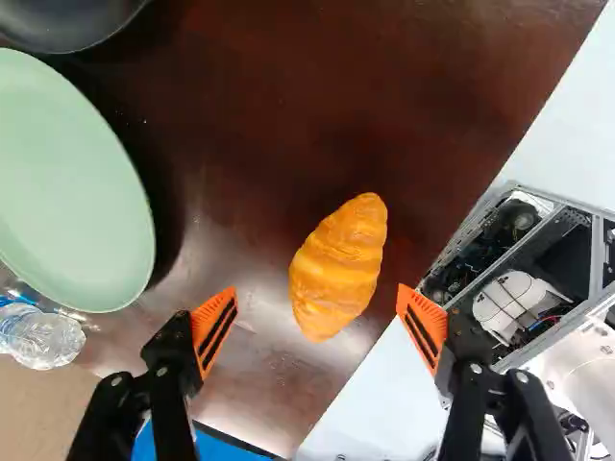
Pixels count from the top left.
Input: How far are the table located at column 240, row 106 and the croissant located at column 339, row 267 from each other?
Output: 13.7 centimetres.
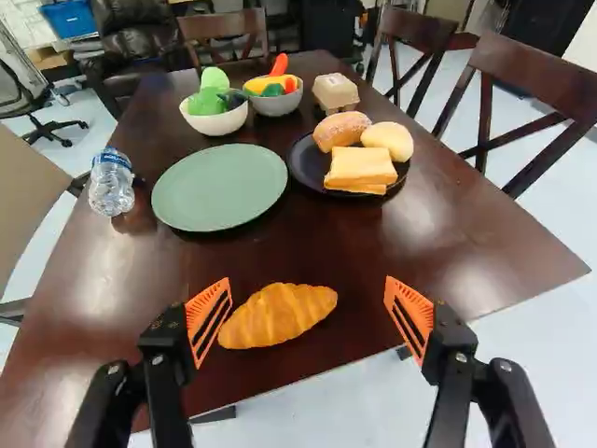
Input: How far are the surface at column 188, row 280 and the empty round green plate located at column 219, row 186 from each other?
Output: 20.2 centimetres.
